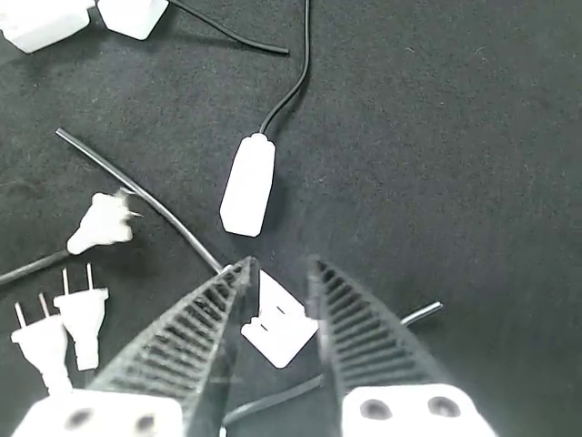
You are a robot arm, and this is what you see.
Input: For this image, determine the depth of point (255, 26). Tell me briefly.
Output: The distance from the camera to point (255, 26) is 279 mm.
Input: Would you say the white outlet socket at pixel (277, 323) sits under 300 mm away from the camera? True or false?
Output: True
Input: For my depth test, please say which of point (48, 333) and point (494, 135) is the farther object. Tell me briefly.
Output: As for point (48, 333) and point (494, 135), the farther away is point (494, 135).
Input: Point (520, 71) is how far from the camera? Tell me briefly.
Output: Seen from the camera, point (520, 71) lies at a depth of 276 mm.
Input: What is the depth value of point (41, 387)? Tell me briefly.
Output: The depth of point (41, 387) is 208 mm.
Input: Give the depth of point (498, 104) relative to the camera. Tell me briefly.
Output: The estimated depth of point (498, 104) from the camera is 267 mm.
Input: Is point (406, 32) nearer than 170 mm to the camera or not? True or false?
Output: False
